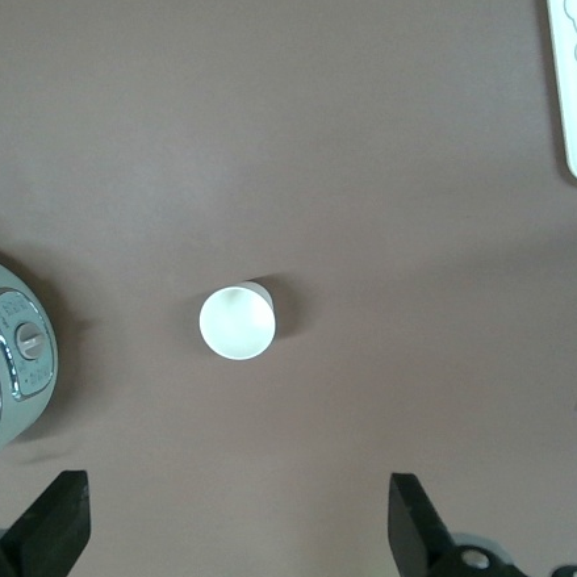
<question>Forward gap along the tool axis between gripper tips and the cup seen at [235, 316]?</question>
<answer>roughly 35.3 cm</answer>
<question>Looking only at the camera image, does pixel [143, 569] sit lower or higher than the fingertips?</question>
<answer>lower</answer>
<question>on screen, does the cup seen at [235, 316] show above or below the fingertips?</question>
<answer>above</answer>
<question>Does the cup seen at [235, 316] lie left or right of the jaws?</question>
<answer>left</answer>
